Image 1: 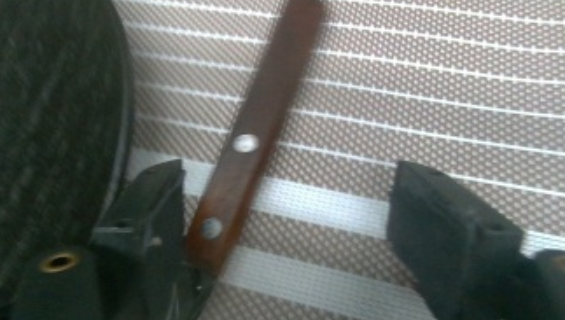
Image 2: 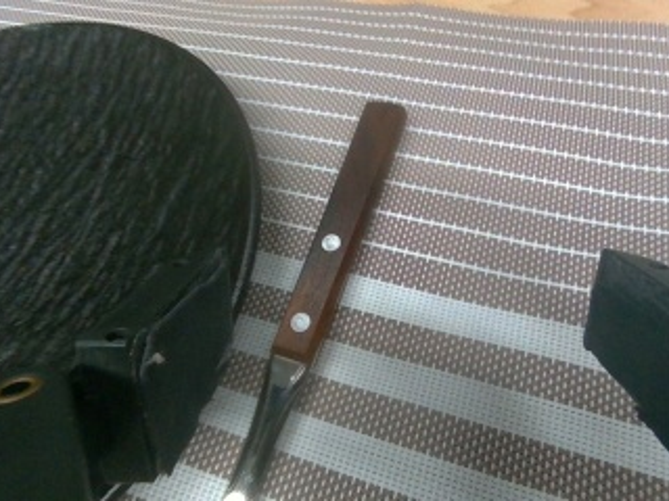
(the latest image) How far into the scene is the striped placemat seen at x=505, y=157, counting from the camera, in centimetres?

About 15.9 centimeters.

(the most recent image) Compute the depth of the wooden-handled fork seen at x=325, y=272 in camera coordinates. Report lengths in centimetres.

Roughly 14.1 centimeters from the viewpoint.

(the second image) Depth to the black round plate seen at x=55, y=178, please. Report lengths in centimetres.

Close to 17.4 centimeters.

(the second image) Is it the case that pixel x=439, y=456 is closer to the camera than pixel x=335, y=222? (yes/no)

yes

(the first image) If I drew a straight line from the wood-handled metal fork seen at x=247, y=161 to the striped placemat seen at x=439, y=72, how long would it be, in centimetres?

About 7.1 centimeters.

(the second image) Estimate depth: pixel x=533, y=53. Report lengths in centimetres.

It's roughly 18.6 centimeters from the lens.

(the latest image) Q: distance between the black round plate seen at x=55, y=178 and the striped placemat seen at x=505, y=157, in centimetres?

I get 16.5 centimeters.

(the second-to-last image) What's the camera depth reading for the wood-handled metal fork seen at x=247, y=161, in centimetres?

About 11.4 centimeters from the camera.

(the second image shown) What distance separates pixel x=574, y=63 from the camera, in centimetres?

It's about 17.9 centimeters away.

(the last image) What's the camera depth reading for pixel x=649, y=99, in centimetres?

It's about 16.1 centimeters away.

